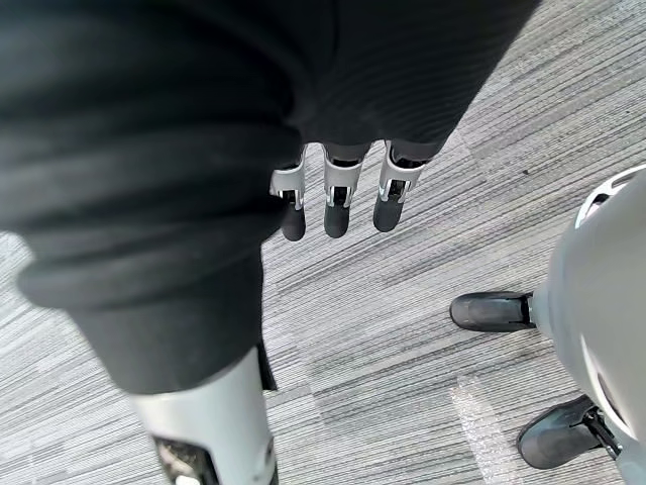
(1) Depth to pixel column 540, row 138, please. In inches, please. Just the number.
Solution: 20.6
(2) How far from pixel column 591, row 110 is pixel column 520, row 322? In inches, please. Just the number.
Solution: 14.6
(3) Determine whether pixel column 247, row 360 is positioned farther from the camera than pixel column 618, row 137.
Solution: Nope.
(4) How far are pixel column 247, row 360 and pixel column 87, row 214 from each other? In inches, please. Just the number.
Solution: 1.5
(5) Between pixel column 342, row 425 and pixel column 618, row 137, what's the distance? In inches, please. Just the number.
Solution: 26.8
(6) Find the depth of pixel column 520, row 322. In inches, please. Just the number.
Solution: 19.3
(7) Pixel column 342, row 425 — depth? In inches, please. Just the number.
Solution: 23.2
